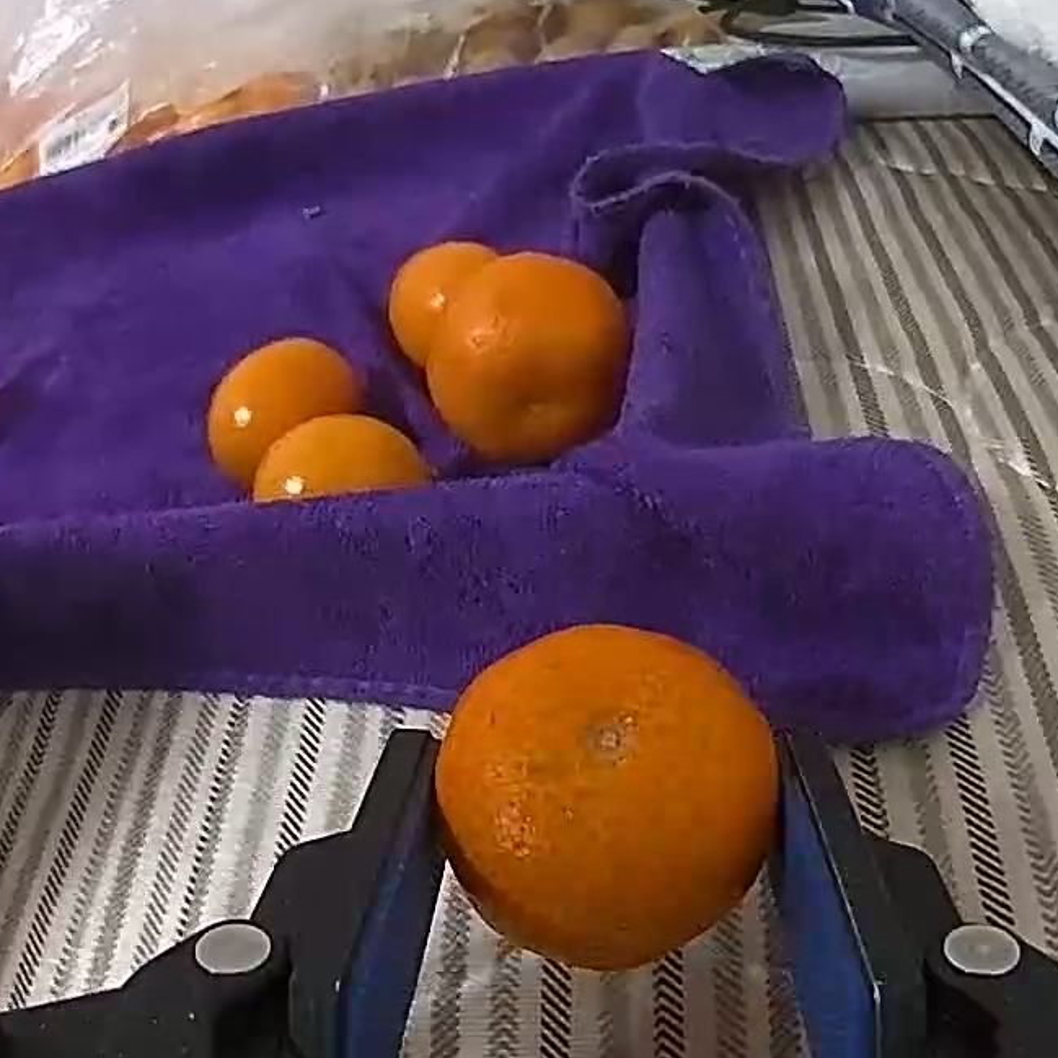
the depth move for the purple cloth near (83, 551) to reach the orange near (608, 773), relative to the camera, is closer
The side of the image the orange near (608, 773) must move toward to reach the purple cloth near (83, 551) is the left.
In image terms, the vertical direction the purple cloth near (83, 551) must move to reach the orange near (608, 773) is down.
